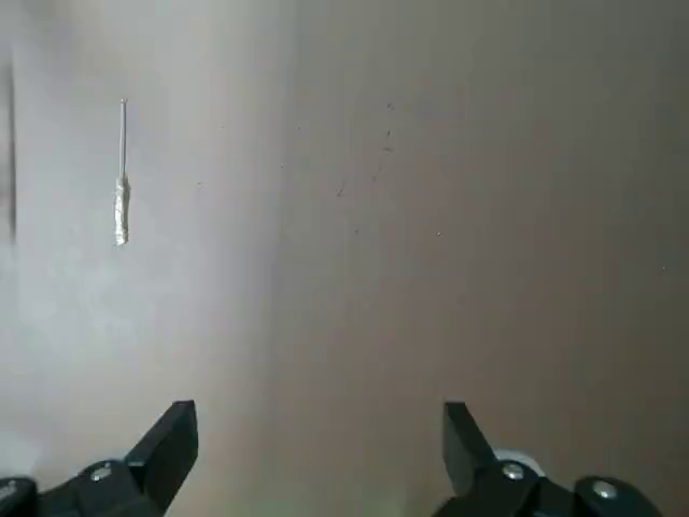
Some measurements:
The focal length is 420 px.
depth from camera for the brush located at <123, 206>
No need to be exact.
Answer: Around 579 mm.
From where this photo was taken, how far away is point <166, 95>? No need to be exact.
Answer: The camera is 556 mm from point <166, 95>.
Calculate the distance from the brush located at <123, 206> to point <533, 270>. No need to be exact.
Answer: approx 577 mm
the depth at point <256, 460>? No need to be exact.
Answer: It's roughly 628 mm from the lens.
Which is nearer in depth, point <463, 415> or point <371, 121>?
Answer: Point <463, 415> is nearer the lens.
